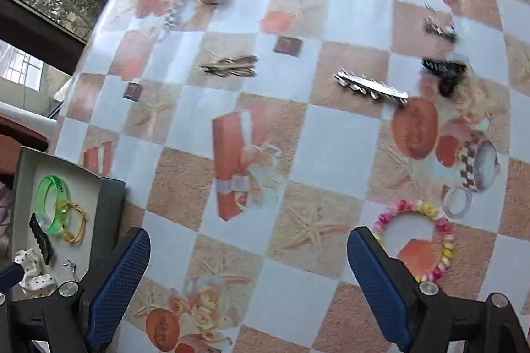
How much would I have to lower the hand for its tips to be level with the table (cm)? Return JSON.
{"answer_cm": 9.7}
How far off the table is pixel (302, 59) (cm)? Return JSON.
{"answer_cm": 0.0}
